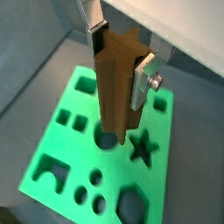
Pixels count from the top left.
The camera is separated from the silver plate @ (143,77) by 10.4 centimeters.
The actual distance between the silver plate @ (143,77) and the surface at (115,74) is close to 3.1 centimeters.
In the depth comparison of the surface at (115,74) and the surface at (33,89), the closer one is the surface at (115,74).
The depth of the surface at (86,186) is 22.5 centimeters.
